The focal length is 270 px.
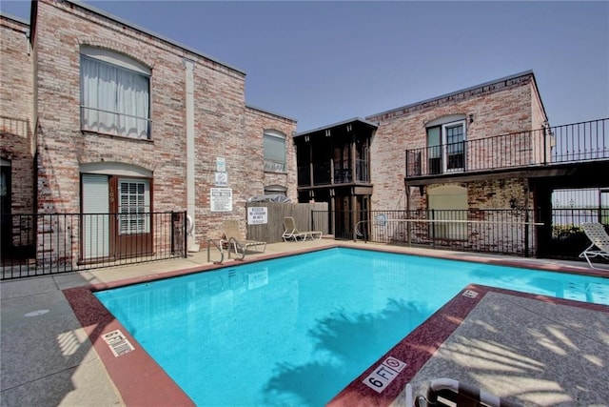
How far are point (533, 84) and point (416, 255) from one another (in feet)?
24.3

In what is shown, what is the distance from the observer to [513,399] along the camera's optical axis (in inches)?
84.7

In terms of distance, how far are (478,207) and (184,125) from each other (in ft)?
37.1

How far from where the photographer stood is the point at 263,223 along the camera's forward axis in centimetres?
1210

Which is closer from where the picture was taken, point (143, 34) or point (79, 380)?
point (79, 380)

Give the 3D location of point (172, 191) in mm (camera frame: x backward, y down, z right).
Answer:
(-9320, -419, -4469)

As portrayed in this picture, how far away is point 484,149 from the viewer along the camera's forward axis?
34.4 feet

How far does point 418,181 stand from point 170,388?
35.3 ft

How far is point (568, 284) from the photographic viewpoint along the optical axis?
6152mm

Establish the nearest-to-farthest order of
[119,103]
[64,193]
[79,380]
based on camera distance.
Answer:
1. [79,380]
2. [64,193]
3. [119,103]

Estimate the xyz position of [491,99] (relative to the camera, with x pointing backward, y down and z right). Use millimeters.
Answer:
(-10289, -3883, 6999)

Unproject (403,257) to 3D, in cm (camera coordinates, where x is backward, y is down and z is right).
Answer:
(-937, 185, 339)

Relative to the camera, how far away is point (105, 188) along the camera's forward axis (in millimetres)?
7984

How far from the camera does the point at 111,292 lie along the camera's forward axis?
546 cm

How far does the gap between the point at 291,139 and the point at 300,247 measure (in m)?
7.77

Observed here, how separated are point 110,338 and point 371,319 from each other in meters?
3.63

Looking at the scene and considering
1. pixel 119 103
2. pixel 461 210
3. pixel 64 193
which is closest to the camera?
pixel 64 193

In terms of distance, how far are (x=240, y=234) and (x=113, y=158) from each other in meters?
4.27

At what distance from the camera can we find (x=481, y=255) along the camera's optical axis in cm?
884

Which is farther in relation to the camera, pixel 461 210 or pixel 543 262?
pixel 461 210

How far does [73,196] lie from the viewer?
7.31 metres

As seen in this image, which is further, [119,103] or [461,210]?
[461,210]

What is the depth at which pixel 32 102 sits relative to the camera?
8.48m
